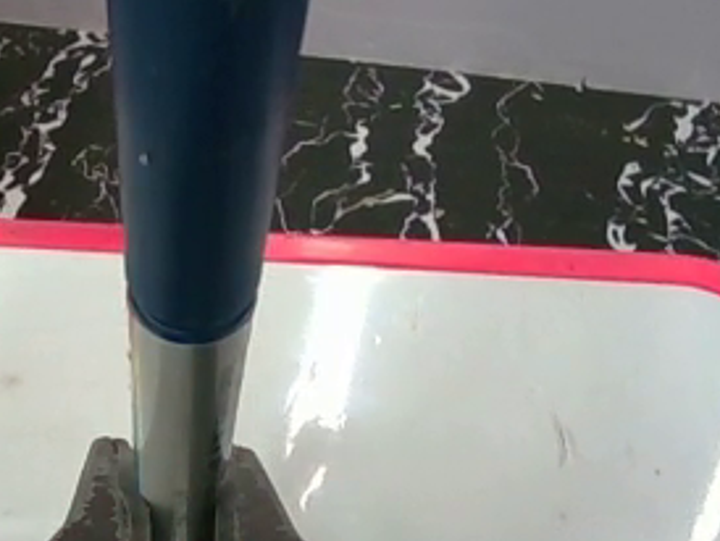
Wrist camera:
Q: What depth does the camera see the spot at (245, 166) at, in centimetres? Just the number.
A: 6.7
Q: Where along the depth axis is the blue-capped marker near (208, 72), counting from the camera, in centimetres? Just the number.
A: 5.8
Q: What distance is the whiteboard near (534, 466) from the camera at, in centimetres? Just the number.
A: 20.5
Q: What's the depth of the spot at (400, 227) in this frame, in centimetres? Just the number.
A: 50.9
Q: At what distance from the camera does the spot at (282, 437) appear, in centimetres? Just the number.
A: 20.7
